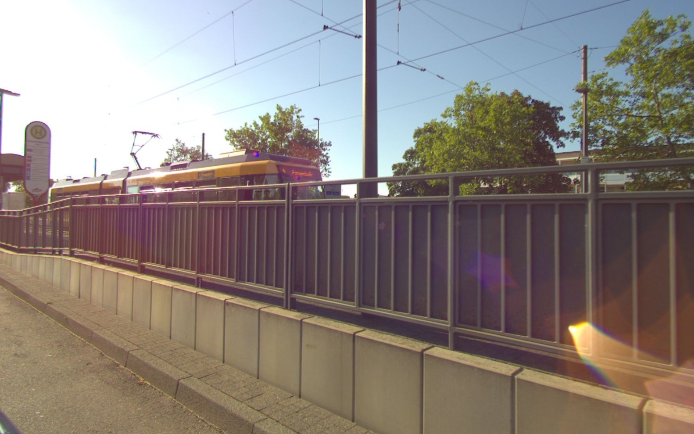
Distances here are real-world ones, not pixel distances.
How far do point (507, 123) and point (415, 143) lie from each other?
24.4ft

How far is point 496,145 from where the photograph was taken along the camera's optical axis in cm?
3025

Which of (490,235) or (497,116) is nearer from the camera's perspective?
(490,235)

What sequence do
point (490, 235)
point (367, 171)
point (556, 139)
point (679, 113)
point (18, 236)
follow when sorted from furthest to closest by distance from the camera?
point (556, 139)
point (679, 113)
point (18, 236)
point (367, 171)
point (490, 235)

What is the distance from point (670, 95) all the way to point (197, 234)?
91.7 ft

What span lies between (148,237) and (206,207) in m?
1.34

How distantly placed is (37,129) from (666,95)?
28360mm

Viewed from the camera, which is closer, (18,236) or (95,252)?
(95,252)

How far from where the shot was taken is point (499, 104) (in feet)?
89.3

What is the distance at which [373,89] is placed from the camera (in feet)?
10.2

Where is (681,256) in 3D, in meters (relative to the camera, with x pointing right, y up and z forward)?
(1.33, -0.15, 1.77)

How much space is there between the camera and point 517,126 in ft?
97.8

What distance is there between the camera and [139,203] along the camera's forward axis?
5276 millimetres

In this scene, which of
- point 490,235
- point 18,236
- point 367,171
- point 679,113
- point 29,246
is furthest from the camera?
point 679,113

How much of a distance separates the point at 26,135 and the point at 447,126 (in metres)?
26.0

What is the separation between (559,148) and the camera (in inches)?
1430

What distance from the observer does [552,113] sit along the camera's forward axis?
36.2m

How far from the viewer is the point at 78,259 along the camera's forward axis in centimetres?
681

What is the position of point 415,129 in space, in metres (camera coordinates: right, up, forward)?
(6.04, 7.51, 38.33)

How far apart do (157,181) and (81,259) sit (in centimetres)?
1327

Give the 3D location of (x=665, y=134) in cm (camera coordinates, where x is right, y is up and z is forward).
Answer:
(1705, 428, 2357)

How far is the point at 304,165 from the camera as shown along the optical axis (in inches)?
554

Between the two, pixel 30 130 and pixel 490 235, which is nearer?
pixel 490 235
